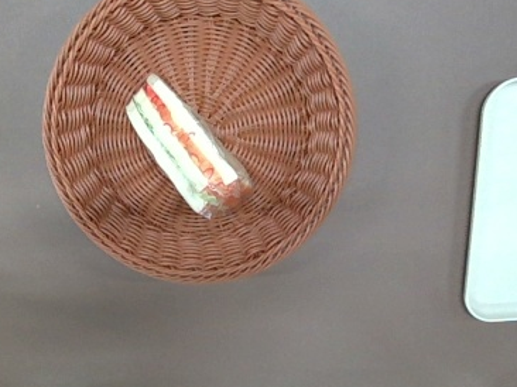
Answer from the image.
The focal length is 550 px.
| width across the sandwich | 5.2cm |
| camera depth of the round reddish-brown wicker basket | 56.5cm |
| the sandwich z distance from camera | 47.9cm |
